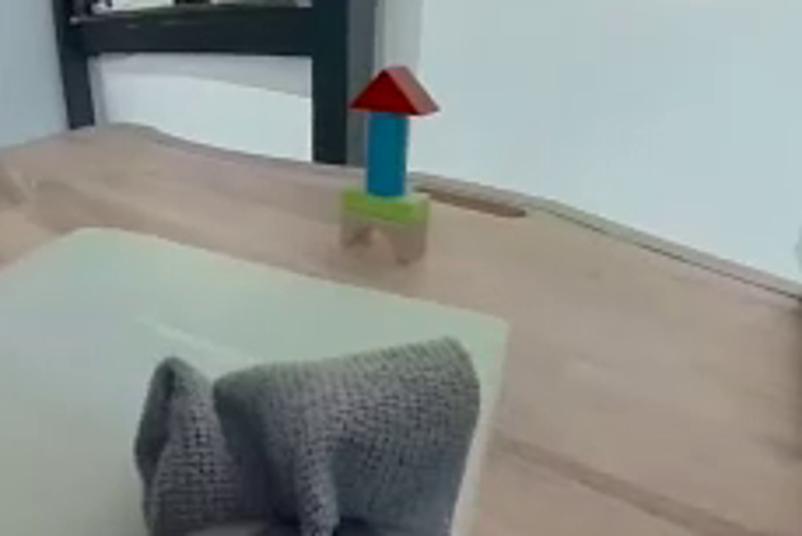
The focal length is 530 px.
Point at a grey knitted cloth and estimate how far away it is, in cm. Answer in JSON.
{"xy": [313, 446], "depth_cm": 10.1}
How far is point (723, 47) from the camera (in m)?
0.567
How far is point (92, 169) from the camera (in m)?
0.609
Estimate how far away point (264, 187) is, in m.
0.535
